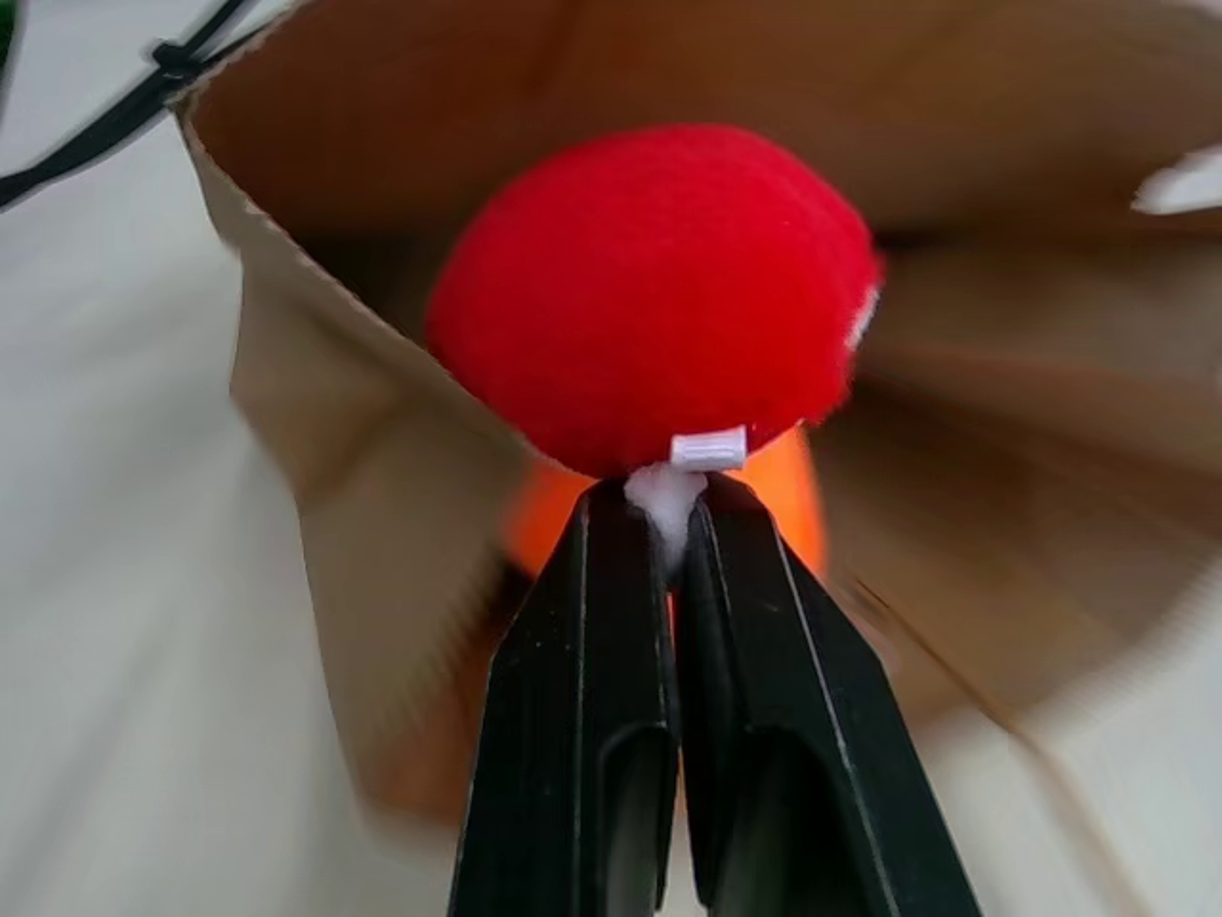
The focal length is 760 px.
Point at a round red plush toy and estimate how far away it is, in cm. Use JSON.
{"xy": [650, 285], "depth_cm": 8.3}
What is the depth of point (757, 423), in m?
0.086
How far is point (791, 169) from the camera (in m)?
0.093
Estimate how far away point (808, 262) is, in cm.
8.7
